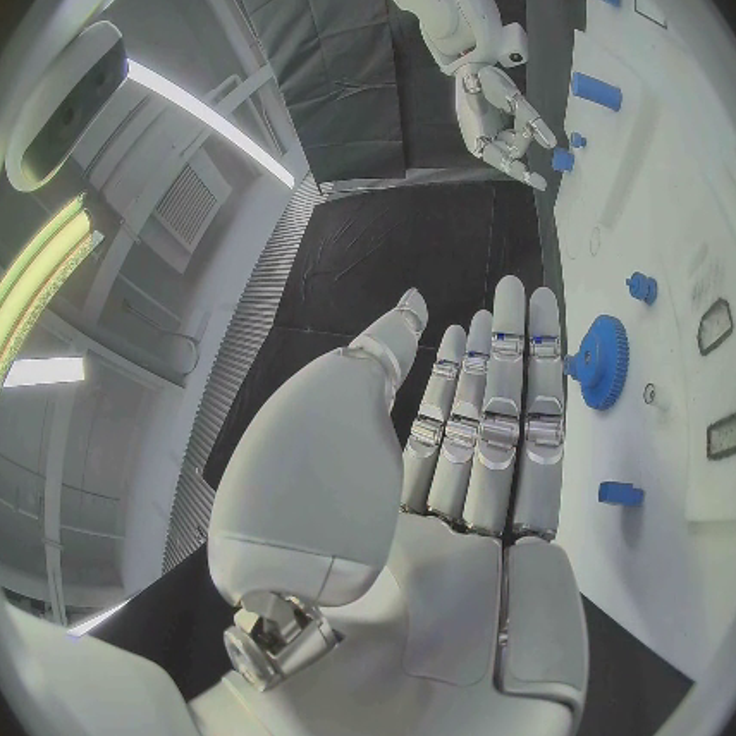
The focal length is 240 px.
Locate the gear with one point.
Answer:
[609,363]

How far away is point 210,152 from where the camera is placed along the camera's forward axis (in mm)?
1589

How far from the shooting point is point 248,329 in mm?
1431

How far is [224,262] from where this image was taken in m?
1.75

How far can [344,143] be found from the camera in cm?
111.7

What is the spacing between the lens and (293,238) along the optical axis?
1496 mm

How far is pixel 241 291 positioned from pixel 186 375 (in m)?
0.69

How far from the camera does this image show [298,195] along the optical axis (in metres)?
1.71

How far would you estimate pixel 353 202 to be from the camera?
1259 millimetres

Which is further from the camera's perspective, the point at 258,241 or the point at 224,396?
the point at 258,241

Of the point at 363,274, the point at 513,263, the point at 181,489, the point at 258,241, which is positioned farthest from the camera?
the point at 258,241

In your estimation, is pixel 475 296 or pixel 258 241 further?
pixel 258 241

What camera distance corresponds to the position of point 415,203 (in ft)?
3.41

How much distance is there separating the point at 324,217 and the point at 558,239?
1.35 m

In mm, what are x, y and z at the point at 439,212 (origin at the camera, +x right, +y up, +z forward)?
(319, 570, 954)

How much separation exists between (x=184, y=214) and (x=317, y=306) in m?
1.67

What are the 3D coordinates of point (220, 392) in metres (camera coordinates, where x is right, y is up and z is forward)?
(-0.974, -0.125, 1.384)

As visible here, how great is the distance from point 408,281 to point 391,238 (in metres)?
0.24
